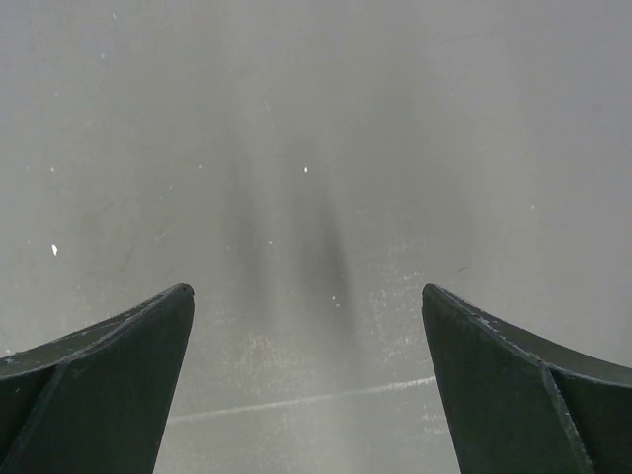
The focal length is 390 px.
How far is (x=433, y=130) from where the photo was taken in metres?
0.252

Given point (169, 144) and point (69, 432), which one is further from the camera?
point (169, 144)

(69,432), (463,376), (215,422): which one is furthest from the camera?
(215,422)

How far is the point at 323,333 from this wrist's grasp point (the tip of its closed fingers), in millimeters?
104

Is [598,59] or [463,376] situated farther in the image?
[598,59]

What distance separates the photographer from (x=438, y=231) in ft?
0.817

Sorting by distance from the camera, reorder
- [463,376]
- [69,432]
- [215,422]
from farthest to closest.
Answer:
[215,422]
[463,376]
[69,432]

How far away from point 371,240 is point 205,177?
0.114 meters

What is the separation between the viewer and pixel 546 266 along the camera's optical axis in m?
0.249

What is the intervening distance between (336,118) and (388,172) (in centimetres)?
4.9

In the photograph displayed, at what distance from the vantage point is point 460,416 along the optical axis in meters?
0.112

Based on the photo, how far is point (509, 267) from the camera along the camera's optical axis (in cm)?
24.9

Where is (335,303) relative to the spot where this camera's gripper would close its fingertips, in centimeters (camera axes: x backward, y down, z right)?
(-9.7, 2.0, 1.6)

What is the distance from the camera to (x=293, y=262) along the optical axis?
0.809 ft

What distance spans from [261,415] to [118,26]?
269 millimetres

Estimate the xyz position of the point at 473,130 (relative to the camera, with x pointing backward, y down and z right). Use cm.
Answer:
(-25.2, -7.2, 10.3)

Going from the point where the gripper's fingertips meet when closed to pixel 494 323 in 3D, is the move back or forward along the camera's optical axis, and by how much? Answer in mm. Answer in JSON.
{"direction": "back", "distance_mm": 44}

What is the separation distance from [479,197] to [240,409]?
0.670 feet

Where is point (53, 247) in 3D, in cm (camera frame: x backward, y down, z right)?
(-24.4, 0.5, -16.7)

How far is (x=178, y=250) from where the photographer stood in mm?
246

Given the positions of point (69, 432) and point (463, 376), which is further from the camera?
point (463, 376)

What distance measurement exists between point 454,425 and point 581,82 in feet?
0.826

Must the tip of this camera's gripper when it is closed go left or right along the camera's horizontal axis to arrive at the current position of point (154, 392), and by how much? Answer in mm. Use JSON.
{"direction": "left", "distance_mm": 44}

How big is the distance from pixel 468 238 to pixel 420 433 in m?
0.127

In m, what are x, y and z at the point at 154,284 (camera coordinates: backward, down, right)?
(-0.244, 0.028, -0.102)

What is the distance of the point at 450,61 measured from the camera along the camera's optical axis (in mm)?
254

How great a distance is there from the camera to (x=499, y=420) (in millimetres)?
89
